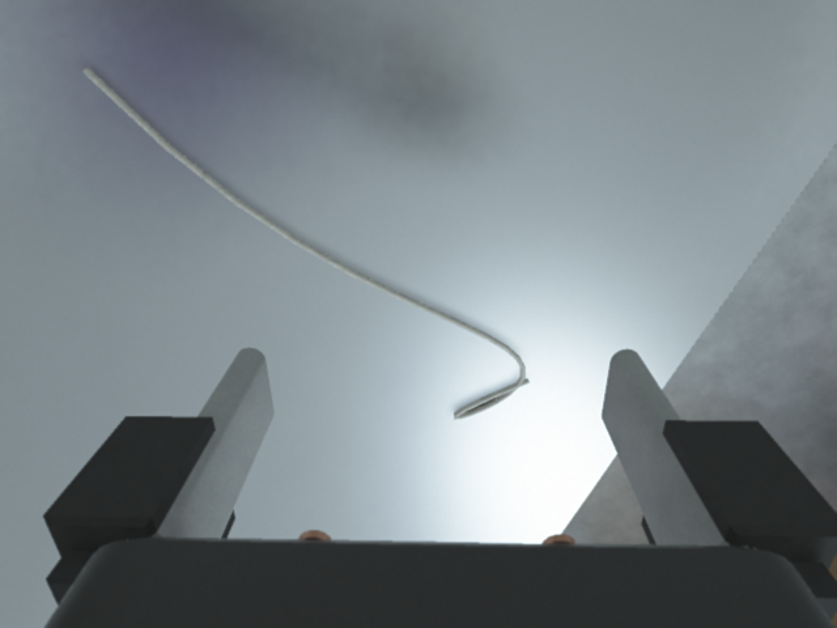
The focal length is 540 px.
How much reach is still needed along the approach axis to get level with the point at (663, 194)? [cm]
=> Looks like 23.0 cm.
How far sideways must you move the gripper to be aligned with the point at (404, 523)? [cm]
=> For the point at (404, 523): 2.4 cm to the left.
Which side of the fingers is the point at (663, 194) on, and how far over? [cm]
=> It comes to 14.4 cm to the right.
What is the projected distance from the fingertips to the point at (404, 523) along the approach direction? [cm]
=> About 23.0 cm, forward only.
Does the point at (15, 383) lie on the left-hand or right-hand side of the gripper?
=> It's left for the point at (15, 383).
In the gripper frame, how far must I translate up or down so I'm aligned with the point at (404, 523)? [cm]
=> Shift 30.2 cm down to line up.
